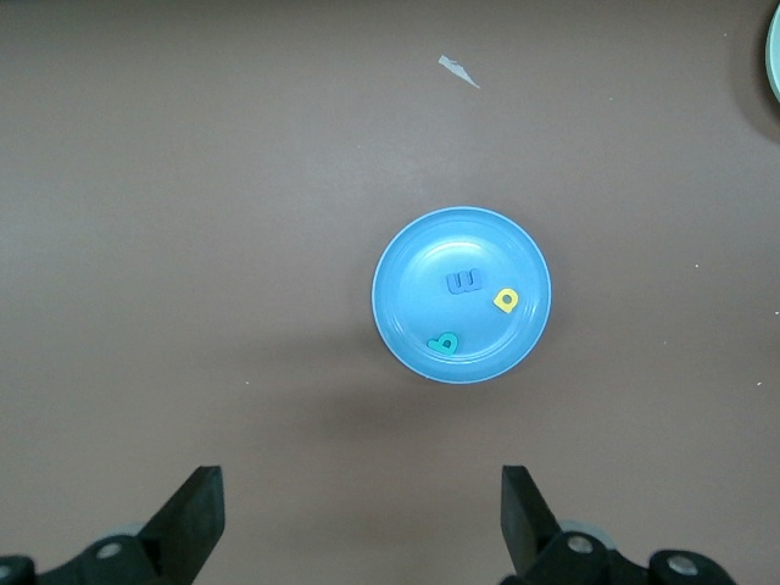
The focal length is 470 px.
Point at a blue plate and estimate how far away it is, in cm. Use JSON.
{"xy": [461, 295], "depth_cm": 54.0}
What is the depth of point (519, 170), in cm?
53.1
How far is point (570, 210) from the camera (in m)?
0.536
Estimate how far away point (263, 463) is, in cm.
56.7
